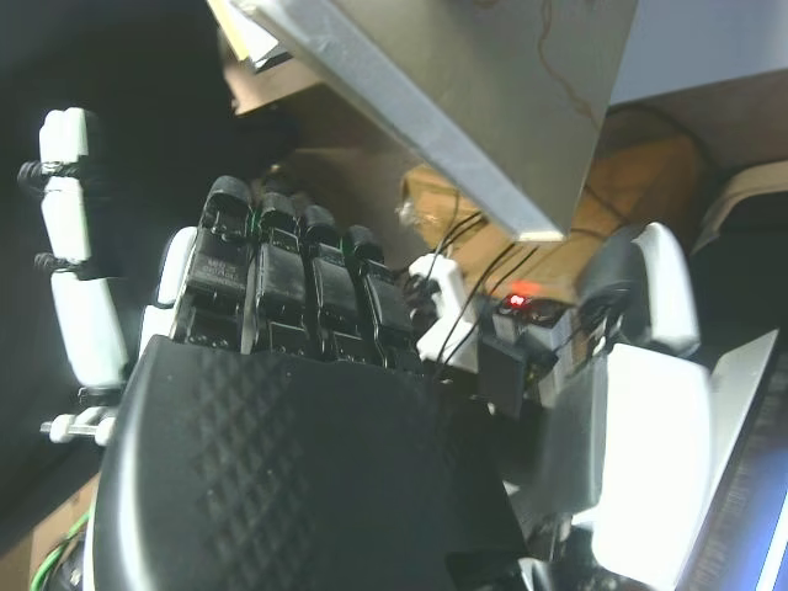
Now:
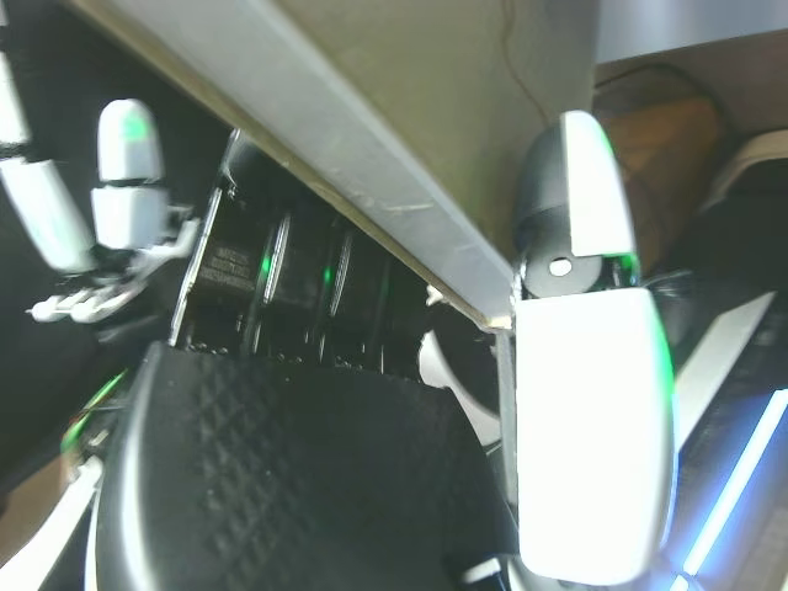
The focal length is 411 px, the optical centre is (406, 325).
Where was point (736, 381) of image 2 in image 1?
[755, 432]
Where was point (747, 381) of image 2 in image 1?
[765, 433]
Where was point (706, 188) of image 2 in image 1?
[694, 226]
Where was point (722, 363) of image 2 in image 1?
[735, 412]
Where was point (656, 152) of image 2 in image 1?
[643, 193]
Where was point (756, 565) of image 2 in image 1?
out of view
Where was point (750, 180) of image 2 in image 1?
[742, 217]
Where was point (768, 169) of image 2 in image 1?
[760, 205]
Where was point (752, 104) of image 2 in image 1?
[733, 140]
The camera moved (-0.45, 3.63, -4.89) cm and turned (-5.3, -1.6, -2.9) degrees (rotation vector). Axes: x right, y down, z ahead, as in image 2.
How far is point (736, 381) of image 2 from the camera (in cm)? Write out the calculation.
Match in image 1: (755, 432)
Lens distortion: too large to triangulate
Depth ≈ 56.0 cm
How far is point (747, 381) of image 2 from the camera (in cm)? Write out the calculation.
Match in image 1: (765, 433)
Lens distortion: too large to triangulate
Depth ≈ 55.0 cm
